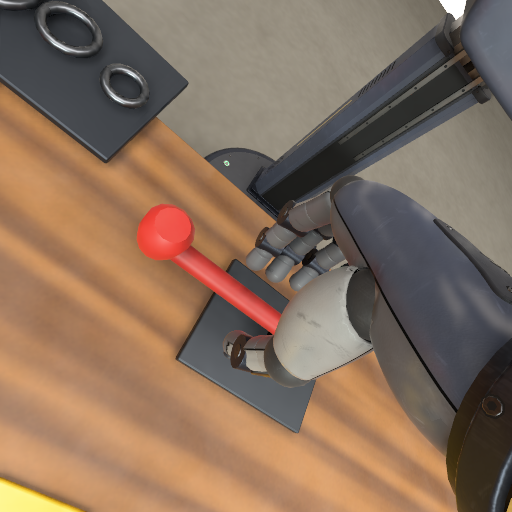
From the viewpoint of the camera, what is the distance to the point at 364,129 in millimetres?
764

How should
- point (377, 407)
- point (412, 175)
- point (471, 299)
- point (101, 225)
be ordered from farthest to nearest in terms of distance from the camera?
point (412, 175), point (377, 407), point (101, 225), point (471, 299)

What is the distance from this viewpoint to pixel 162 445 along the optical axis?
0.751 feet

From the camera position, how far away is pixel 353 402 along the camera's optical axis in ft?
1.095

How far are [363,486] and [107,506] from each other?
23.5 cm

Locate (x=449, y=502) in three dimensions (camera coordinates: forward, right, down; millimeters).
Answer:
(372, 223, 284)

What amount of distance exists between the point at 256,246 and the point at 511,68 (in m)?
0.457

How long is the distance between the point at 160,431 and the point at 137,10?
5.511 ft

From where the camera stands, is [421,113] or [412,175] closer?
[421,113]

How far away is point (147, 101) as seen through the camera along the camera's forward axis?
0.935 ft

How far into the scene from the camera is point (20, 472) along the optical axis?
0.186 metres

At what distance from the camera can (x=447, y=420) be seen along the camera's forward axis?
2.65 inches

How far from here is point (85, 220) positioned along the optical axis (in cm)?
24.0

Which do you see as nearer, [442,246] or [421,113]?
[442,246]

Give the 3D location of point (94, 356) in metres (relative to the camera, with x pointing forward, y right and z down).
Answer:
(0.221, -0.110, 0.069)

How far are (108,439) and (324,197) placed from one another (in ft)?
0.676

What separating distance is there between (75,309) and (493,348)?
233 mm

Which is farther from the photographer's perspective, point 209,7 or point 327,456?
point 209,7

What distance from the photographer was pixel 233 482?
249mm

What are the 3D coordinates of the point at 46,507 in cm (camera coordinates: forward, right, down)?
(18.5, -12.0, 14.3)

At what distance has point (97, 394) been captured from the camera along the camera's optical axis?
216 mm

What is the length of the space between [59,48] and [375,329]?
0.987 feet

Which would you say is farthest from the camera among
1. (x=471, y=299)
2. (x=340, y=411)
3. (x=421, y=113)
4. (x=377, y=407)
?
(x=421, y=113)
